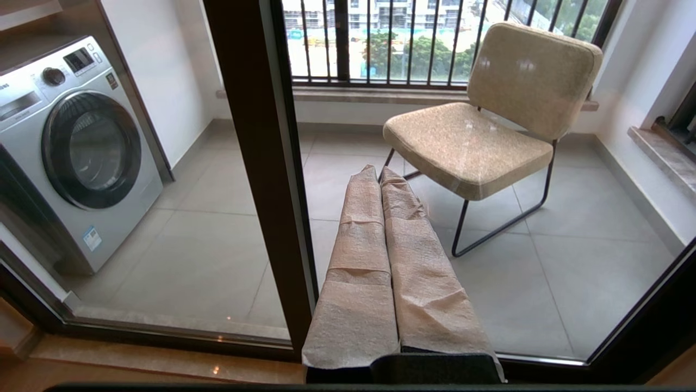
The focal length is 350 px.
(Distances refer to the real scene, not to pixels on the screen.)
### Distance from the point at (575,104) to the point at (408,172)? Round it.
0.8 m.

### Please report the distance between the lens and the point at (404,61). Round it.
2.0 m.

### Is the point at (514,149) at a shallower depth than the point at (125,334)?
No.

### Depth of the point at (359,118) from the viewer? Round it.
2.1 m.

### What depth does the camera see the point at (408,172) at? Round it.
1.8 m.

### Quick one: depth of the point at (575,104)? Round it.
1.4 m.

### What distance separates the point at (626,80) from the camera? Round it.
1.8 m.

